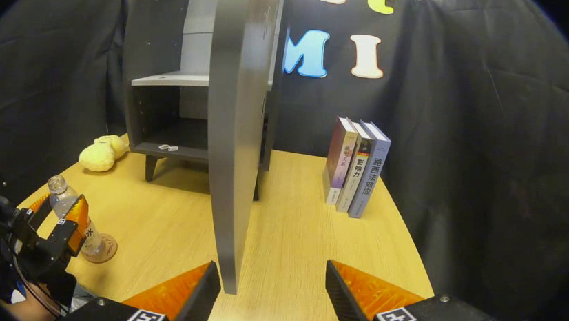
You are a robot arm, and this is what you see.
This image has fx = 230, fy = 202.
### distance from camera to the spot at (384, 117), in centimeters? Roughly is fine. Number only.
98

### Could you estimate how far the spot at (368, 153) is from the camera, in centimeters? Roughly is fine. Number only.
45

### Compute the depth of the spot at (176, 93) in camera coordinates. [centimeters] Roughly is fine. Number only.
57

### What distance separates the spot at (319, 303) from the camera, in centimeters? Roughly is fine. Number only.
30

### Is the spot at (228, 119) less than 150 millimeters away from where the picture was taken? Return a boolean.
true

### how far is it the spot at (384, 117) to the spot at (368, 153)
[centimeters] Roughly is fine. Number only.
65

